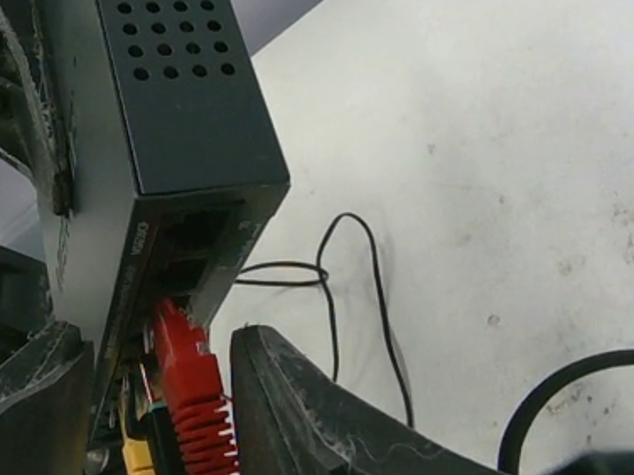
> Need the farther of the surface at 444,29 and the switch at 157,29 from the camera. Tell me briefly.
Looks like the surface at 444,29.
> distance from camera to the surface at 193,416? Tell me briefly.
About 13.5 cm.
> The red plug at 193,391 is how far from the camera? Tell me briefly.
13.5 cm from the camera.
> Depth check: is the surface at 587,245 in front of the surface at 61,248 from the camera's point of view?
no
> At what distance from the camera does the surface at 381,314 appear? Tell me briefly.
Close to 47.9 cm.
